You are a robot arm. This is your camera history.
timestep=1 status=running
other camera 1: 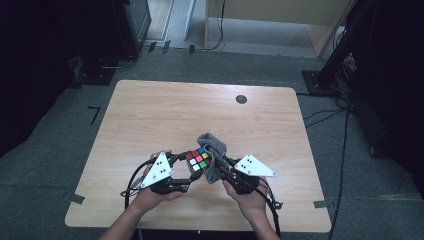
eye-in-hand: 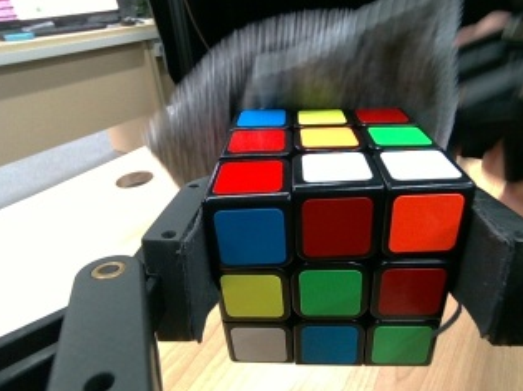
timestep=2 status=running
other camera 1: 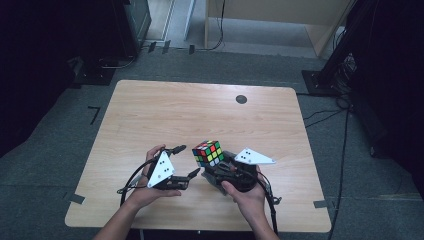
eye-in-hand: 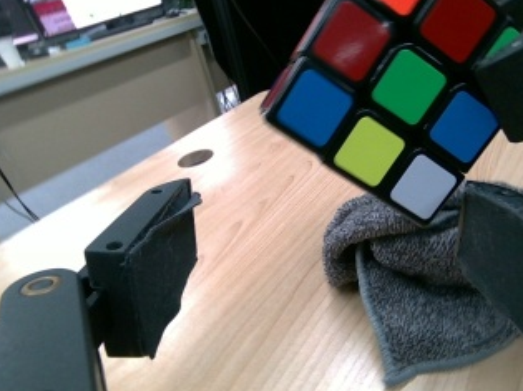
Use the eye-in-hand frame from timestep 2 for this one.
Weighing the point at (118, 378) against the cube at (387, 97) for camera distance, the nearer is the cube at (387, 97).
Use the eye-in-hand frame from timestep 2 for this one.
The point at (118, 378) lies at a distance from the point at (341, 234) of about 16.5 centimetres.
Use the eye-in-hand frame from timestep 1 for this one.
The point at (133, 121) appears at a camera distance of 192.4 centimetres.
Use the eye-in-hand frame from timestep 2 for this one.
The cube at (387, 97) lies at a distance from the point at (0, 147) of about 155.7 centimetres.
